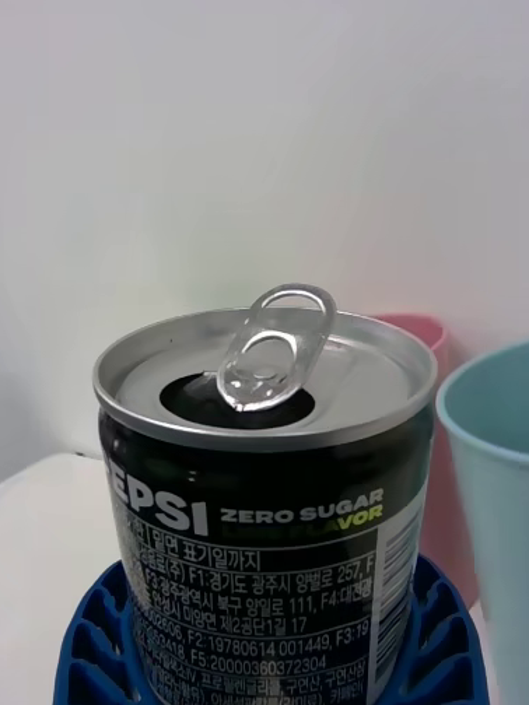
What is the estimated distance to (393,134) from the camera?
426 mm

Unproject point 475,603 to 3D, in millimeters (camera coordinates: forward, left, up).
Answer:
(428, -168, -201)

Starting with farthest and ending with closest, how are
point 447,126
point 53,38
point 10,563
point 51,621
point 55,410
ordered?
point 55,410 → point 10,563 → point 53,38 → point 51,621 → point 447,126

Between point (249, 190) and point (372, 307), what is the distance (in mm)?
161

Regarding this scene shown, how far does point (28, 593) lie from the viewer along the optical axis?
0.60 meters

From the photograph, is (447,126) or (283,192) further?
(283,192)

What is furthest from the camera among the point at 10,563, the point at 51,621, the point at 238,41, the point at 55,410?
the point at 55,410

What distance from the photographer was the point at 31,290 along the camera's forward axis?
0.85m

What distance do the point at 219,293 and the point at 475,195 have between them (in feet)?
0.95

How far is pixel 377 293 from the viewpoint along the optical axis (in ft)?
1.59

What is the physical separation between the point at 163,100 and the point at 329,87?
0.624ft

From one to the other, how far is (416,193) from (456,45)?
0.332ft

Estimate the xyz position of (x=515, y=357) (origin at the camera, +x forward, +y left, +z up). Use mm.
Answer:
(334, -153, -3)

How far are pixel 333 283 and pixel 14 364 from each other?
0.70 metres

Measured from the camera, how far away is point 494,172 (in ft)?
1.28

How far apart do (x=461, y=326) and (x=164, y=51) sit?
374mm

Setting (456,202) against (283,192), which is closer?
(456,202)

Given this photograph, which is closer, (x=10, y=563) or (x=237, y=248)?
(x=237, y=248)

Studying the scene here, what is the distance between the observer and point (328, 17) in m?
0.42

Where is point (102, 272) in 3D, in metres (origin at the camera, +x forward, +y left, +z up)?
(0.720, 0.210, 0.104)

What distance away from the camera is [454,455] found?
27.0 centimetres

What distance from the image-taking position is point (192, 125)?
539 millimetres

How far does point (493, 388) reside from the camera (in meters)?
0.33
